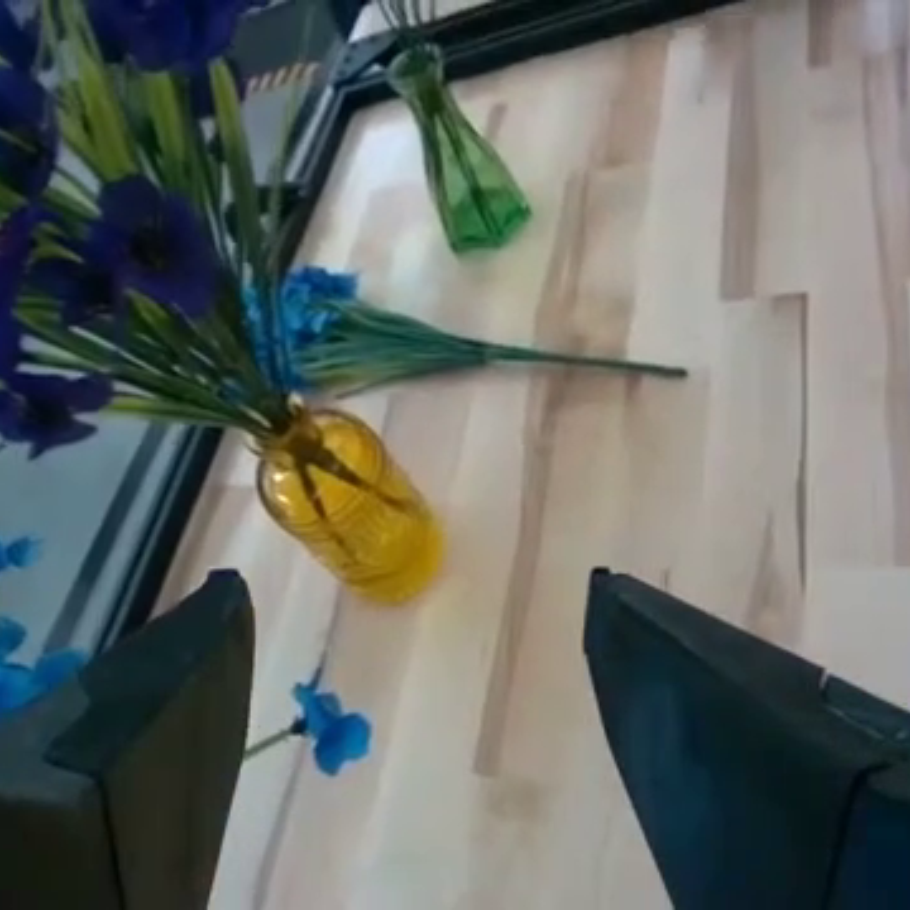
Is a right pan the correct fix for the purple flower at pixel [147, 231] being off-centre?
no
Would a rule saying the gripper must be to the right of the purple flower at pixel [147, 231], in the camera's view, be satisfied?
yes
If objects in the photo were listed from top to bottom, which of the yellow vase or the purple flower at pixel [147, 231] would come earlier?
the purple flower
